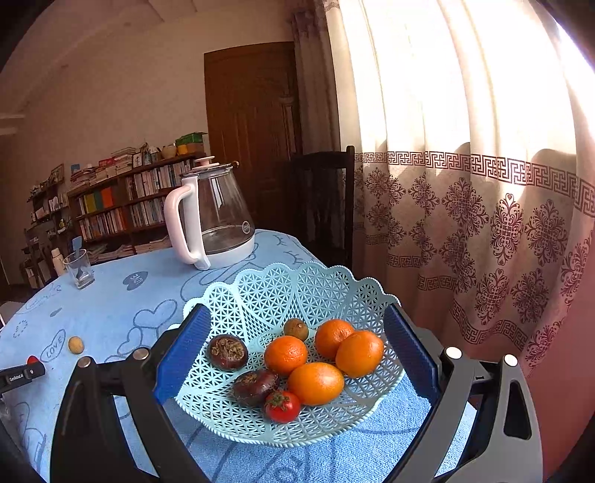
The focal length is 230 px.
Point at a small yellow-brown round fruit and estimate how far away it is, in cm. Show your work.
Location: (296, 327)
Opposite edges: (284, 324), (309, 332)
Span in pixels = √((309 − 284)² + (332 − 324)²) = 26 px
True span ≈ 2.6 cm
Depth = focal length × true span ÷ span in pixels = 230 × 2.6 ÷ 26 = 23.0 cm
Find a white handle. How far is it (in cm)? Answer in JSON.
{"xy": [197, 257], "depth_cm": 37.5}
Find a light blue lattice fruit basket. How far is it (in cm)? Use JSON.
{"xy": [251, 309], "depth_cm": 26.1}
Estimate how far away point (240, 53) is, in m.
1.518
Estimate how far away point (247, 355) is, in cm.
20.1
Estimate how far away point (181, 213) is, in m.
0.371
